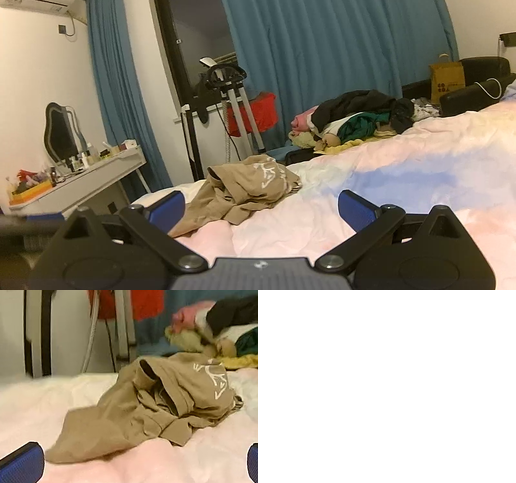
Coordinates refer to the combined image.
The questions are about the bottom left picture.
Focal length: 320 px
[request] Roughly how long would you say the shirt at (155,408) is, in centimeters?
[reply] It measures roughly 30.8 centimetres.
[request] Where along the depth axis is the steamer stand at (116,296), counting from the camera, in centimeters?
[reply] Somewhere near 113.8 centimetres.
